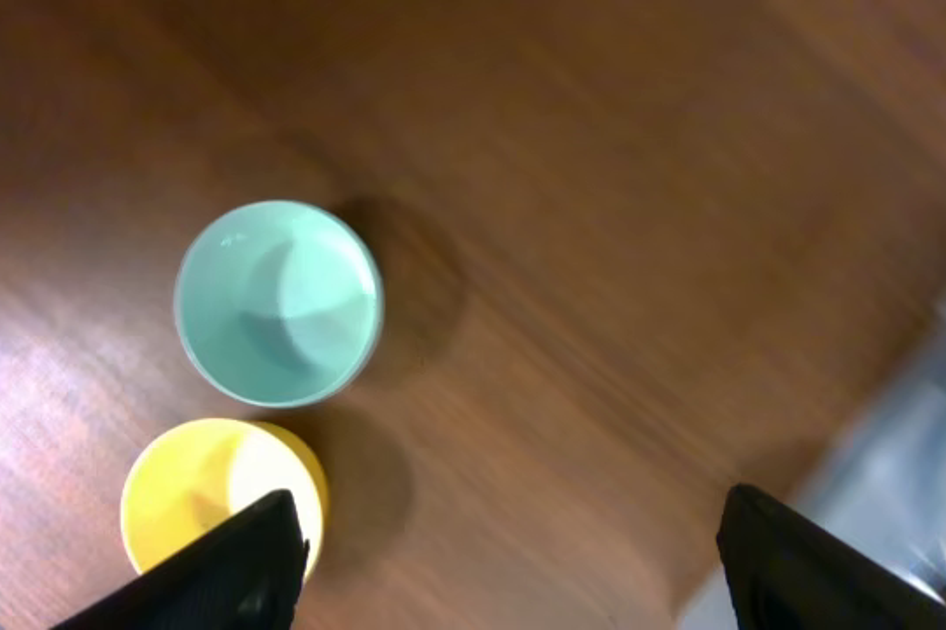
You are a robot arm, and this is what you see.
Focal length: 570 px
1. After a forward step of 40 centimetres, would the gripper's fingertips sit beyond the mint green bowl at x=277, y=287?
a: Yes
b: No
a
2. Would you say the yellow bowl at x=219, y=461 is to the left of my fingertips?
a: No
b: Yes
b
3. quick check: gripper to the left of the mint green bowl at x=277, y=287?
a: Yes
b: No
b
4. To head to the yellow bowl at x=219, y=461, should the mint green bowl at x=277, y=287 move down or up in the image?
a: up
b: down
b
